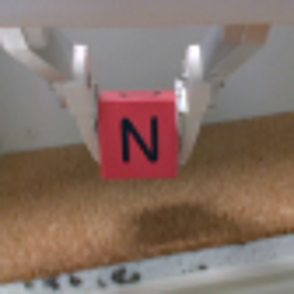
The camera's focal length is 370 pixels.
[request] gripper aperture needed for the pink block?
A. 4 cm
B. 2 cm
C. 7 cm
[reply] A
